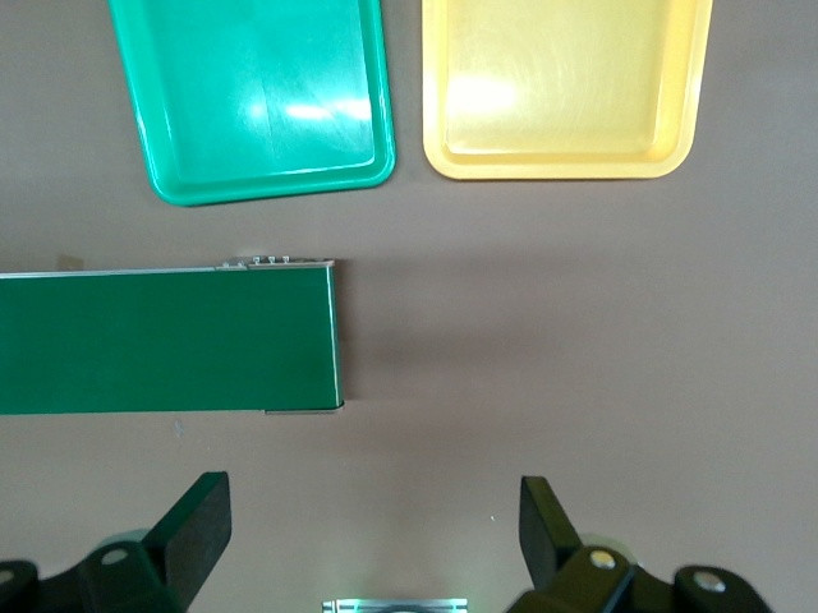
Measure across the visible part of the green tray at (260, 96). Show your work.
Actual size ≈ 25.1 cm
Edge pixels: (133, 104), (386, 78)
Size in pixels = √((386 − 133)² + (104 − 78)²) = 254 px
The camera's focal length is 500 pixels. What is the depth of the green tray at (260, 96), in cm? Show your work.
Distance = focal length × actual size / size in pixels = 500 × 25.1 / 254 = 49.4 cm
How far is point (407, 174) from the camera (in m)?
0.521
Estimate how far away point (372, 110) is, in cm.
49.9
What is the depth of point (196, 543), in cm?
12.7
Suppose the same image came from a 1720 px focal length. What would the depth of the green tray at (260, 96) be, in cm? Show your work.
Distance = focal length × actual size / size in pixels = 1720 × 25.1 / 254 = 170.0 cm
